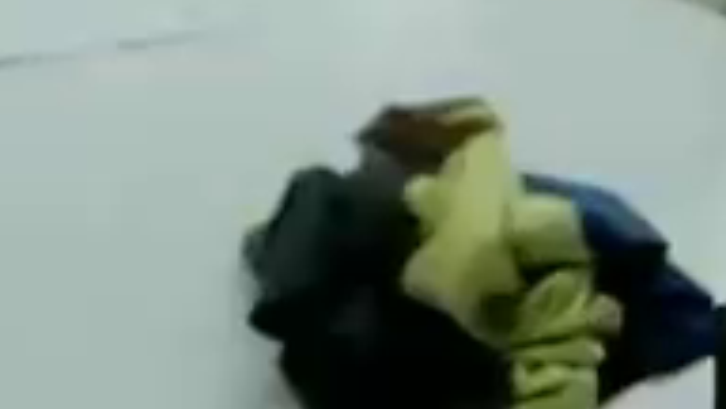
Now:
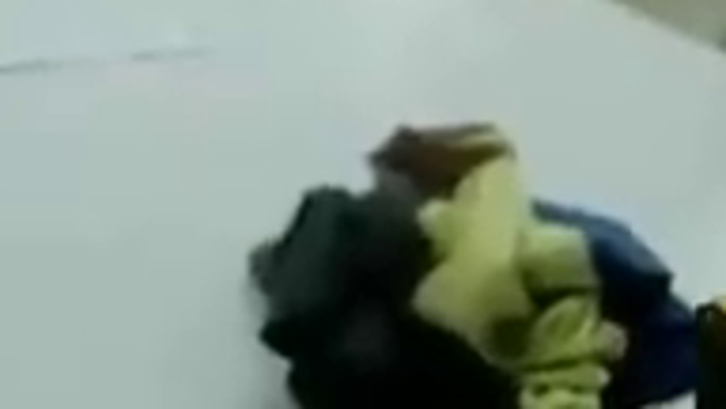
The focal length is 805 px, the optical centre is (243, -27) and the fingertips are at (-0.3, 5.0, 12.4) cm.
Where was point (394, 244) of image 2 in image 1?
[381, 222]
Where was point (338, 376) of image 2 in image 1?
[328, 357]
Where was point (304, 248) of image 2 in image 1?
[293, 229]
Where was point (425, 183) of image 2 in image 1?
[410, 160]
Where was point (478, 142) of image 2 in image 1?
[465, 116]
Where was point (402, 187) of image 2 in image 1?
[387, 165]
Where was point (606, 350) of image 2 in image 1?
[601, 323]
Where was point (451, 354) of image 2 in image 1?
[442, 332]
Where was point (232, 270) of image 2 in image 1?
[225, 254]
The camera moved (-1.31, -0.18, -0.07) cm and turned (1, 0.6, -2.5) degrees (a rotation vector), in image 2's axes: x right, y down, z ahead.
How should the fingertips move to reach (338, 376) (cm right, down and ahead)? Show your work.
Match in image 1: (328, 357)
Lens distortion: too large to triangulate
Estimated depth ~ 27.2 cm
Right of the camera ~ 3.5 cm
Down from the camera ~ 15.0 cm
From the fingertips = (right, down, depth) - fingertips = (3.5, 15.0, 27.2) - (-0.3, 5.0, 12.4) = (3.8, 10.0, 14.8) cm
Would closing now pinch that exact spot? no
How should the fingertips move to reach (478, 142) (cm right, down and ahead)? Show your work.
Match in image 1: (465, 116)
Lens distortion: too large to triangulate
Estimated depth ~ 35.5 cm
Right of the camera ~ 10.9 cm
Down from the camera ~ 7.8 cm
From the fingertips = (right, down, depth) - fingertips = (10.9, 7.8, 35.5) - (-0.3, 5.0, 12.4) = (11.2, 2.8, 23.1) cm
Would closing now pinch that exact spot? no
